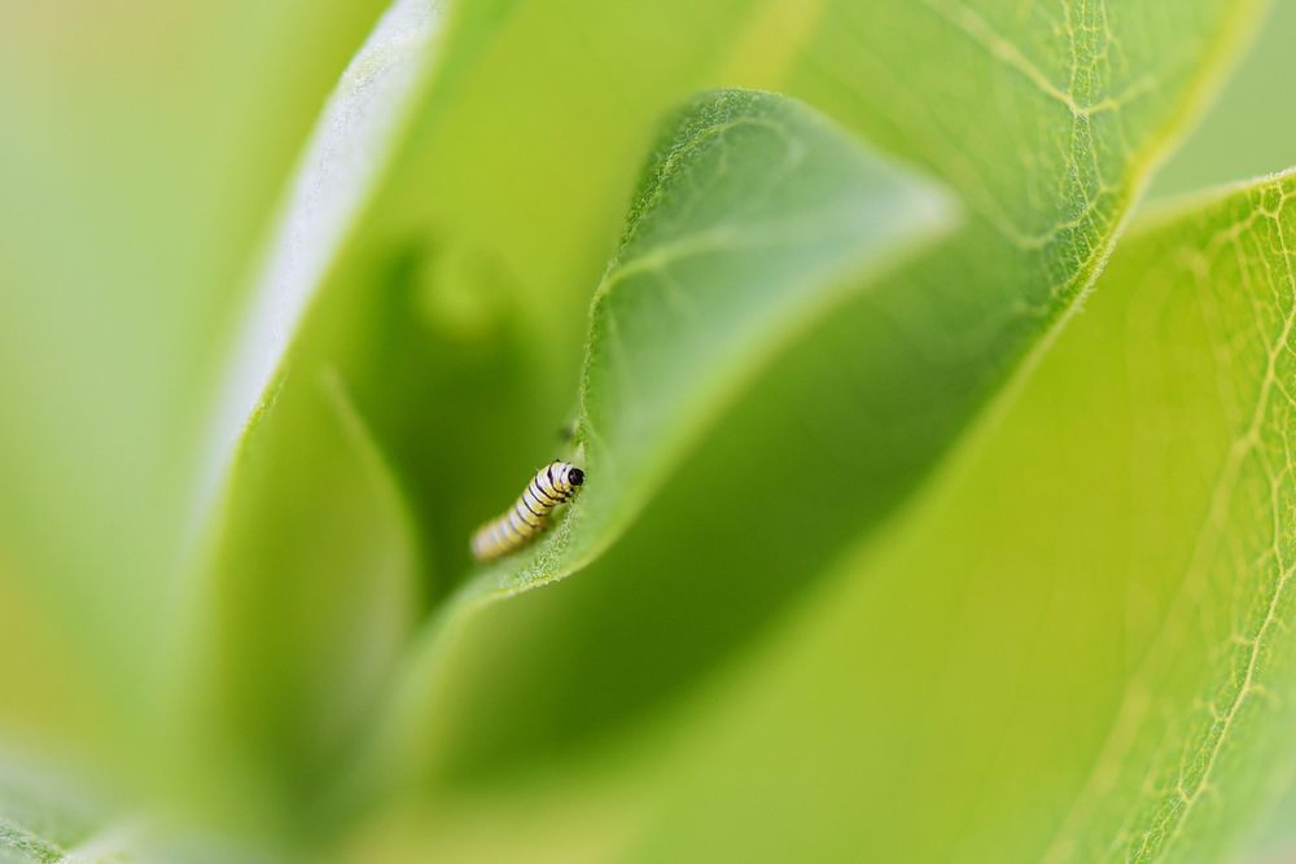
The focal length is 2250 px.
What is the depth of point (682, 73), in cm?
15.2
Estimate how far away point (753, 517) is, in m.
0.15
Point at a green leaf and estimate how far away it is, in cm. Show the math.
Pixel: (708, 303)
Edge pixels: (392, 754), (832, 127)
Size in pixels = √((832 − 392)² + (754 − 127)²) = 766 px
Actual size ≈ 3.4 cm
Distance from the camera = focal length × actual size ÷ size in pixels = 2250 × 3.4 ÷ 766 = 10.0 cm
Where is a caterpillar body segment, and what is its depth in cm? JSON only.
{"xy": [528, 512], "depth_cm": 13.6}
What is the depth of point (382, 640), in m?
0.15
